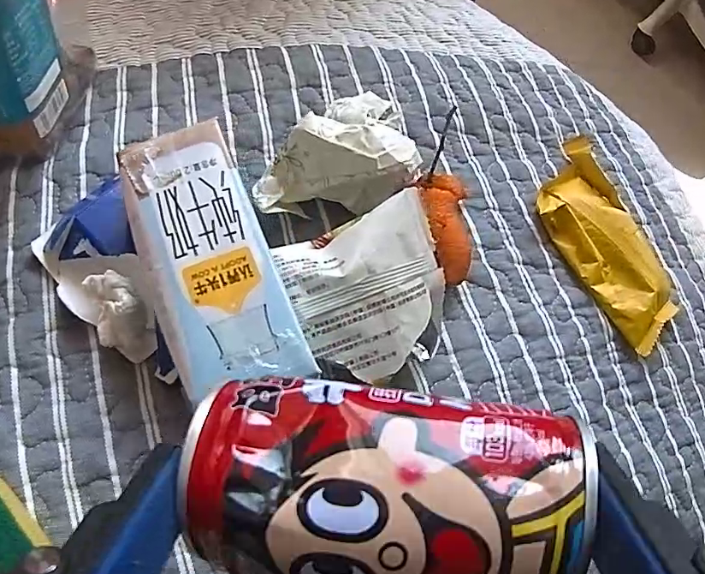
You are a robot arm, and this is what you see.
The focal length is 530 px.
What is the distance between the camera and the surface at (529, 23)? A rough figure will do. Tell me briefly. The depth is 96 centimetres.
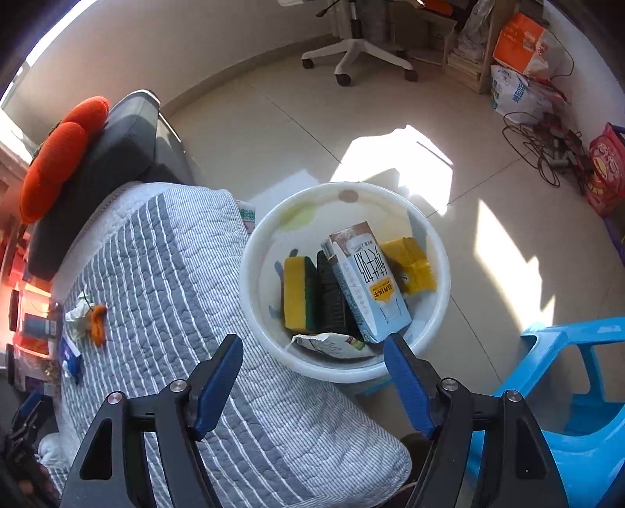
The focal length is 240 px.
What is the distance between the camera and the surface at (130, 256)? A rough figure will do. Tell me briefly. The depth is 30 centimetres.
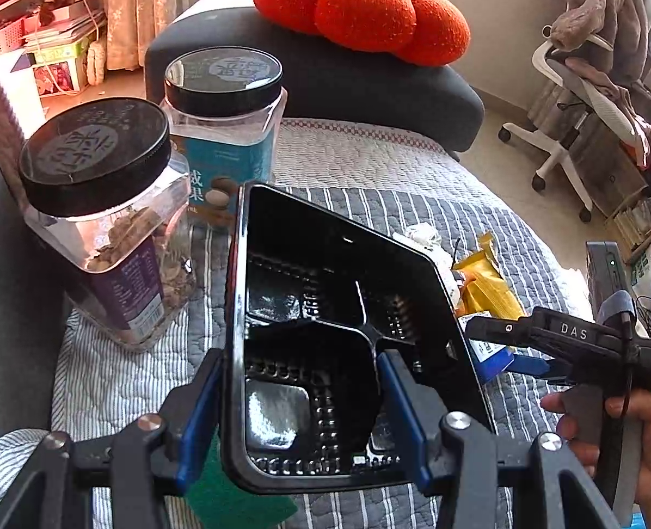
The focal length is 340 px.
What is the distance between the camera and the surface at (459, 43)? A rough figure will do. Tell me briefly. The depth is 37 centimetres.
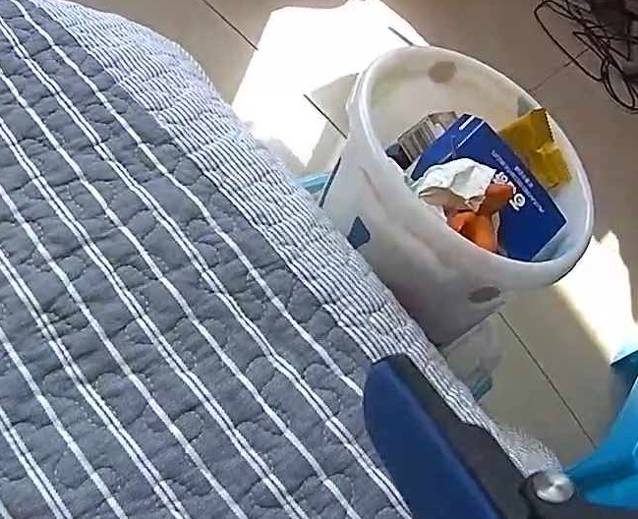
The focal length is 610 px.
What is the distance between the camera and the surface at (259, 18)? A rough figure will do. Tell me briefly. The depth is 86 centimetres.
